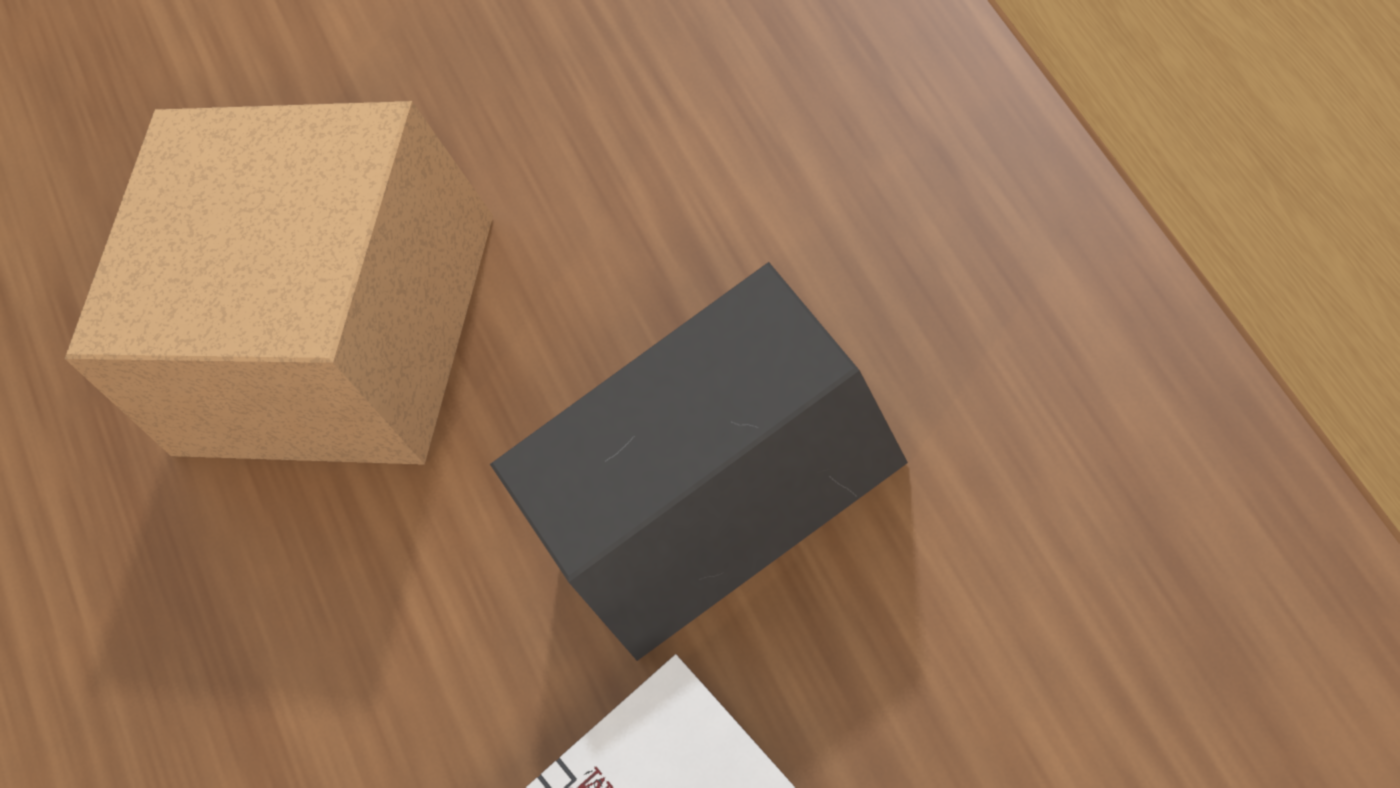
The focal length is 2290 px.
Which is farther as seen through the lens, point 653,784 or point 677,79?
point 677,79

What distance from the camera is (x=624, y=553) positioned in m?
0.475

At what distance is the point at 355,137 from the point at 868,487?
14.8 centimetres

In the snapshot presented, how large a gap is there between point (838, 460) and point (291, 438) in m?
0.142

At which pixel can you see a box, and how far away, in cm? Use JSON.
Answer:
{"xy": [701, 461], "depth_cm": 47.5}

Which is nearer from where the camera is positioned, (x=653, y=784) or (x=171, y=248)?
(x=653, y=784)

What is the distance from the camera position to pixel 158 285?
538mm

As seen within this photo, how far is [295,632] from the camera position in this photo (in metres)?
0.540

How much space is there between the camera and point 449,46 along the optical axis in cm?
61.8

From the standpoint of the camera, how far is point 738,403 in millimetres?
479

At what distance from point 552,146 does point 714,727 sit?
0.598ft

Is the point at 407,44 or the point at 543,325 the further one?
the point at 407,44

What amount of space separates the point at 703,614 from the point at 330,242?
0.122 m

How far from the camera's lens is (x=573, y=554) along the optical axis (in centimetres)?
47.4

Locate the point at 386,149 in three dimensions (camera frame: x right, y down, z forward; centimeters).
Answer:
(-7.3, -5.7, 53.6)

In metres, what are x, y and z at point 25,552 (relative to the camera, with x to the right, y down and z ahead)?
(-0.171, 0.040, 0.579)

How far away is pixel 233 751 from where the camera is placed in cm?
53.0

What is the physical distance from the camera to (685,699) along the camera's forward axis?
47.6 cm
